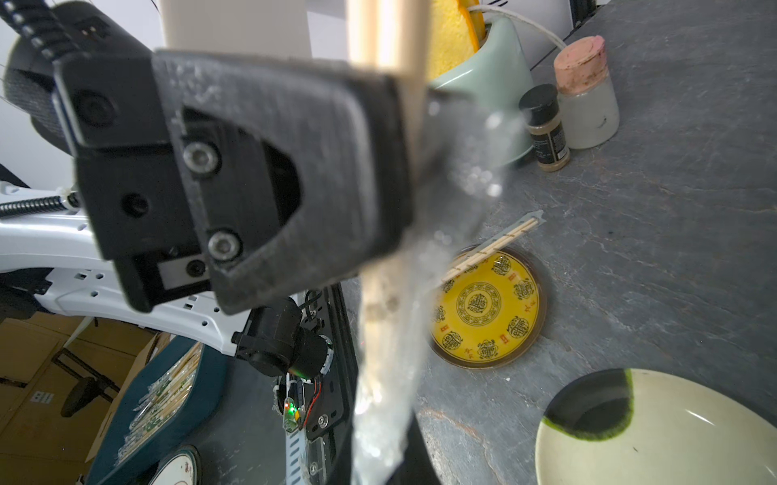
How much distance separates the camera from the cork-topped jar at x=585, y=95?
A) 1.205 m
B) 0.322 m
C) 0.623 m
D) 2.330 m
B
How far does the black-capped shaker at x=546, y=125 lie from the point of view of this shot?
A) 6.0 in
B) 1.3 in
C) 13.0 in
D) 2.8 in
C
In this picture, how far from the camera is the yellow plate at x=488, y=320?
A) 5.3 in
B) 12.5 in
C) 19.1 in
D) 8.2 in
B
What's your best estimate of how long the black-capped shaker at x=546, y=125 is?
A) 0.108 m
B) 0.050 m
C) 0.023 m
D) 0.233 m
A
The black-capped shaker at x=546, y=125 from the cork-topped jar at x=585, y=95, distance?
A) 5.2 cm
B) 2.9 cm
A
